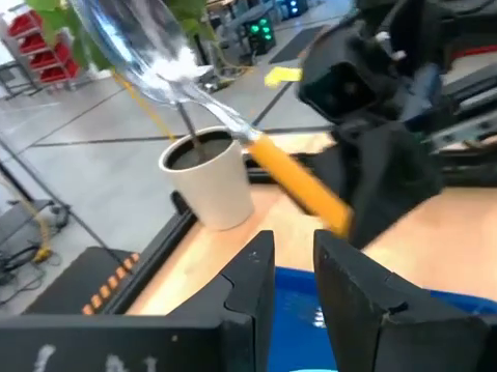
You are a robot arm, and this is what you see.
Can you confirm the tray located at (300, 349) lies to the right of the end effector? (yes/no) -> Yes.
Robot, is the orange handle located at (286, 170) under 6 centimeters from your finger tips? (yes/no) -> No.
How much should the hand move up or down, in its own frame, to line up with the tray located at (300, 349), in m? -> 0.23 meters down.
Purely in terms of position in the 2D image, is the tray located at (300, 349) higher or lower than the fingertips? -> Lower.
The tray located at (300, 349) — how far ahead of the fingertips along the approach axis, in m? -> About 0.18 meters.
